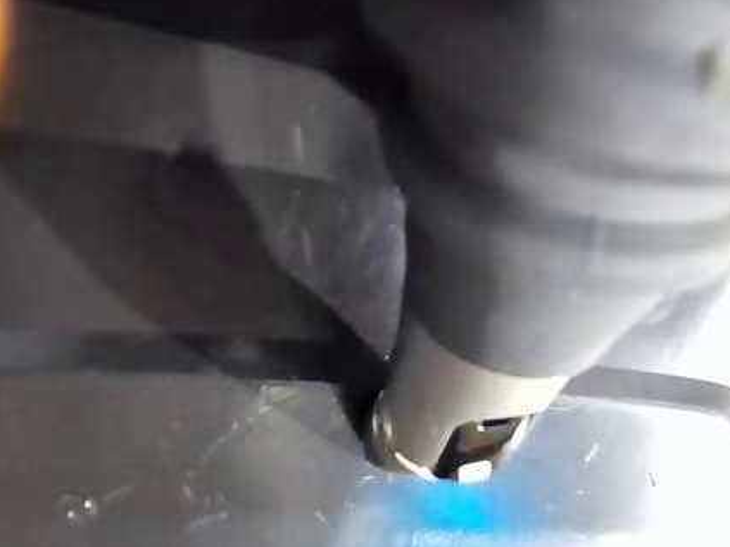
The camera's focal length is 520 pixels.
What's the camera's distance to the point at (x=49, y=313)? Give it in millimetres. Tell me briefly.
86mm.
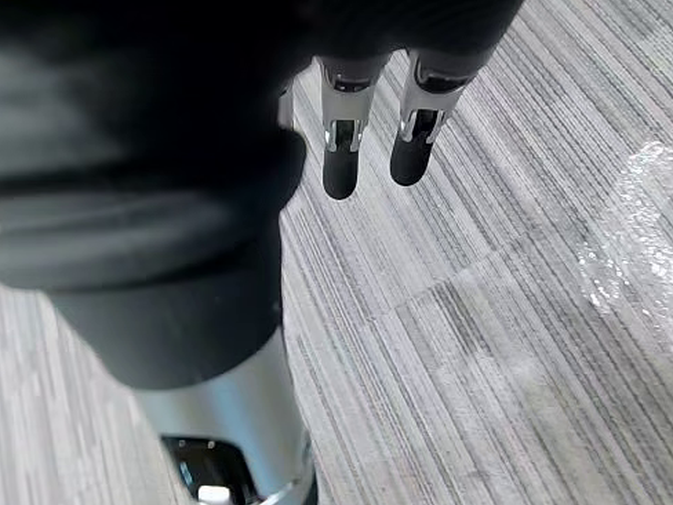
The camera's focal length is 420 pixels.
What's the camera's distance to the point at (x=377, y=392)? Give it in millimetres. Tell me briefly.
617mm.
